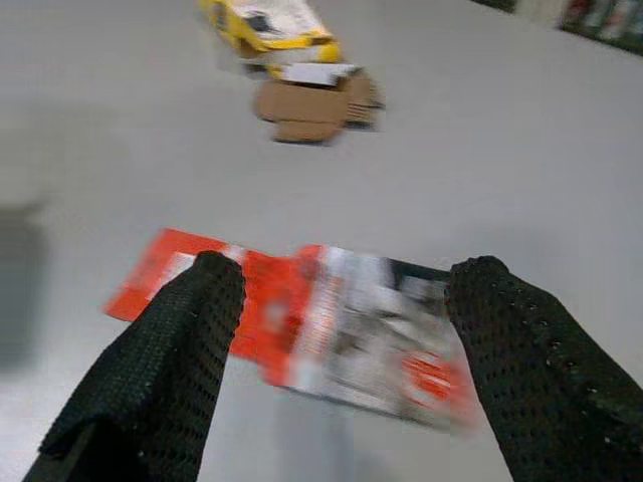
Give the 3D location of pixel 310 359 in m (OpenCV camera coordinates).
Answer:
(-0.004, 0.053, 0.168)

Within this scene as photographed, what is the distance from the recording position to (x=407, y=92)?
1.193 feet

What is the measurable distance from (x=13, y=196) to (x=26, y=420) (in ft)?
0.486

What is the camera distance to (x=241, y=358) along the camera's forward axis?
0.167 metres

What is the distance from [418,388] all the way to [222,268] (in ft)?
0.352

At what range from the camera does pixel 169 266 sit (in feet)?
0.651

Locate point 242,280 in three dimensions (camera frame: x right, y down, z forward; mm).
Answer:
(-20, 12, 103)

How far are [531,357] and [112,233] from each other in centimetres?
21.2

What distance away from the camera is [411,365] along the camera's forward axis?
167mm

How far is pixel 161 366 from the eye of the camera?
0.061 metres

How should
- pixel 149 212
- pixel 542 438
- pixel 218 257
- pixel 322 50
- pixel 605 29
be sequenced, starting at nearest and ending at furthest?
1. pixel 542 438
2. pixel 218 257
3. pixel 149 212
4. pixel 322 50
5. pixel 605 29

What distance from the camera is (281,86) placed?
1.091 feet

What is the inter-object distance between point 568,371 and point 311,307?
0.434 feet

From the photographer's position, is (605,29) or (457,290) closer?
(457,290)

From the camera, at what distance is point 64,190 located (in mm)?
243

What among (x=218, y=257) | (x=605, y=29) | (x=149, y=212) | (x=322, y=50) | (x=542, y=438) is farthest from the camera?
(x=605, y=29)

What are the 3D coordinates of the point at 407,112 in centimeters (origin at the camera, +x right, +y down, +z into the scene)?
(7.2, -9.9, 33.4)

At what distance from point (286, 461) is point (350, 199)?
0.151 metres

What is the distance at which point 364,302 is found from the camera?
0.190 metres

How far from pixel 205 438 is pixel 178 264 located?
0.438 feet

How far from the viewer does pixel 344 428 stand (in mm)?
148

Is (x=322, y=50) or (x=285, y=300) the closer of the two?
(x=285, y=300)
